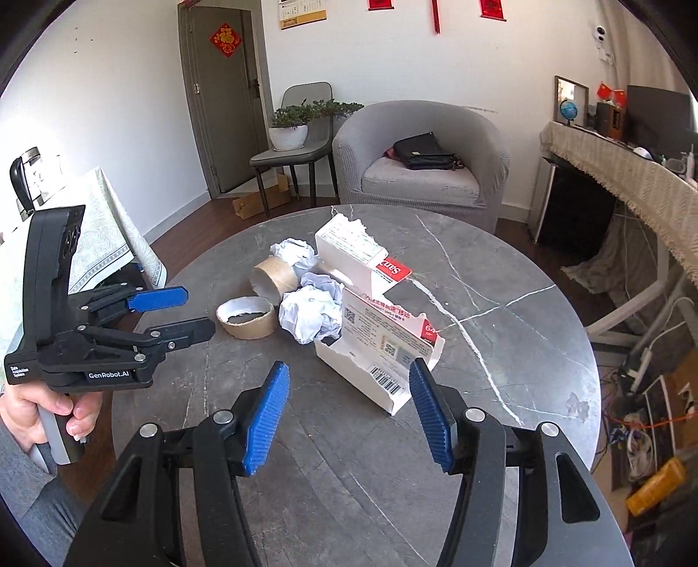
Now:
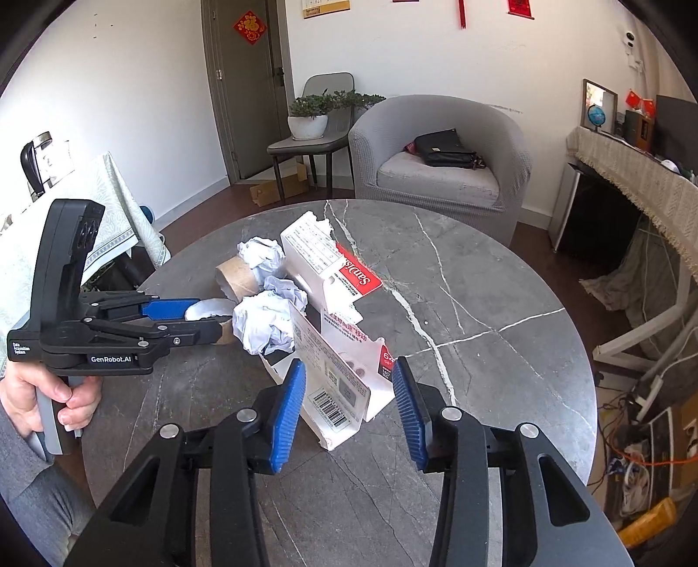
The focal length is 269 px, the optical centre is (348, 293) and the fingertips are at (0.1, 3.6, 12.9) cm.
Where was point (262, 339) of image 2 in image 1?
[314, 327]
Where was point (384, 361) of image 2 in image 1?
[425, 334]
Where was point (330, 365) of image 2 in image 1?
[389, 337]
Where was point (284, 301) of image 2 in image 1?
[326, 293]
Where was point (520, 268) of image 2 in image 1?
[514, 256]
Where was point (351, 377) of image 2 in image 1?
[414, 341]
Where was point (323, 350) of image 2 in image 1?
[383, 325]
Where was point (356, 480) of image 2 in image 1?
[421, 437]
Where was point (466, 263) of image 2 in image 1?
[469, 254]
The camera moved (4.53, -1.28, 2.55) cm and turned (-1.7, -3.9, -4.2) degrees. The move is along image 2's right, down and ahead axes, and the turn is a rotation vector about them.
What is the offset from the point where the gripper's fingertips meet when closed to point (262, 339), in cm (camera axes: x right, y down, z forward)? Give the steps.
Same point in image 1: (314, 327)
Lens distortion: too large to triangulate
Depth ≈ 17.3 cm
Right of the camera ≈ -5.8 cm
Down from the camera ≈ 3.0 cm
Offset = (right, down, depth) - fingertips = (-5.8, 3.0, 17.3) - (0.1, 3.6, 12.9) = (-5.9, -0.6, 4.4) cm
Would closing now pinch that exact spot? no
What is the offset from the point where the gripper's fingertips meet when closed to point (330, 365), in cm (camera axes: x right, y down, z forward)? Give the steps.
Same point in image 1: (389, 337)
Lens distortion: small
Without the rotation = (389, 337) rotated by (1.7, 3.9, 4.2) degrees = (405, 333)
Disparity in x = 405 - 330 = 75 px
Pixels from centre = 405 - 348 = 57 px
Depth = (focal length × move right - pixels from centre × move ahead) / disparity = (269 × 4.53 - 57 × 2.55) / 75 = (1218.57 - 145.35) / 75 = 1073.22 / 75 = 14.3 cm
Right of the camera = (x - centre x) × depth / focal length = (330 - 348) × 14.3 / 269 = -1.0 cm
Down from the camera = (y - centre y) × depth / focal length = (365 - 293) × 14.3 / 269 = 3.8 cm
Offset = (right, down, depth) - fingertips = (-1.0, 3.8, 14.3) - (0.1, 3.6, 12.9) = (-1.1, 0.2, 1.4) cm
Would closing now pinch that exact spot? maybe
